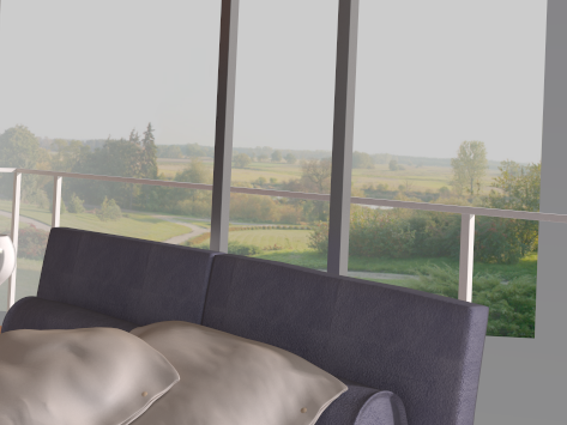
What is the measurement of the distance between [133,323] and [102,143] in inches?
772

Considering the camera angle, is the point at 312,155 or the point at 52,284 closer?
the point at 52,284

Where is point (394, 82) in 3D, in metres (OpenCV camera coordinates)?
(2.34, -2.76, 22.56)

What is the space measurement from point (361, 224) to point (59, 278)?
63.8ft

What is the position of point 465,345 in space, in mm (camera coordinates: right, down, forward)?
(372, 271, 2272)

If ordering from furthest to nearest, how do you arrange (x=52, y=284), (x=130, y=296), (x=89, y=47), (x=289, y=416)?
(x=89, y=47), (x=52, y=284), (x=130, y=296), (x=289, y=416)

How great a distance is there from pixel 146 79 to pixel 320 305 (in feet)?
65.8

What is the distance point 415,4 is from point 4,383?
21.0 meters

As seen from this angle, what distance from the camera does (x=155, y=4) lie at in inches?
870

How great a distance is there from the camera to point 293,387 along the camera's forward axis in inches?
91.0

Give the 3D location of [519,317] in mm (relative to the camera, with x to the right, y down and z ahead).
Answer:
(4880, 2161, 23031)

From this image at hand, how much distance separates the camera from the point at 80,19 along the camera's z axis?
72.2ft

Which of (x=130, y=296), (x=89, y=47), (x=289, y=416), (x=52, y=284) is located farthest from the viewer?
(x=89, y=47)

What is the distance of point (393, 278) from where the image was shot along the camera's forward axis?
22.8 meters

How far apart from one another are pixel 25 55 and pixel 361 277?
8.48 m

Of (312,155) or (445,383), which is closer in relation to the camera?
(445,383)

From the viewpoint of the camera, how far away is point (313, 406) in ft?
7.44

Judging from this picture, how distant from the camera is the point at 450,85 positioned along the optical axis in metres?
22.7

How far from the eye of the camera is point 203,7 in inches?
873

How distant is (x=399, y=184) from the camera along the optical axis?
22.7 m

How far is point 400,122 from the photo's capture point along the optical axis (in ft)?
74.2

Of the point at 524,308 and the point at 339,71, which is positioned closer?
the point at 339,71

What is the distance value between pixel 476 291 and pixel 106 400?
2110 centimetres
